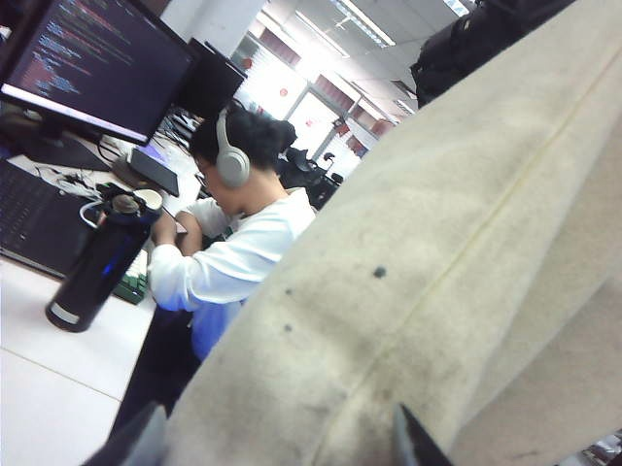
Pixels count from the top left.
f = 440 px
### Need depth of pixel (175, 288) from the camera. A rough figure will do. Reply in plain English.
It's 36 inches away.

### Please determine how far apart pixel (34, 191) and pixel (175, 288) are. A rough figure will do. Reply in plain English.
My estimate is 15 inches.

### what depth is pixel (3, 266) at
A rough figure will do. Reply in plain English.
Depth: 29 inches.

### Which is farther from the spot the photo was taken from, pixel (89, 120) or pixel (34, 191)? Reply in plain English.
That would be pixel (89, 120).

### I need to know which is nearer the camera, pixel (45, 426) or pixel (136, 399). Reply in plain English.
Closer: pixel (45, 426)

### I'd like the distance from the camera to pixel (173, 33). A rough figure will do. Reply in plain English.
Roughly 55 inches.

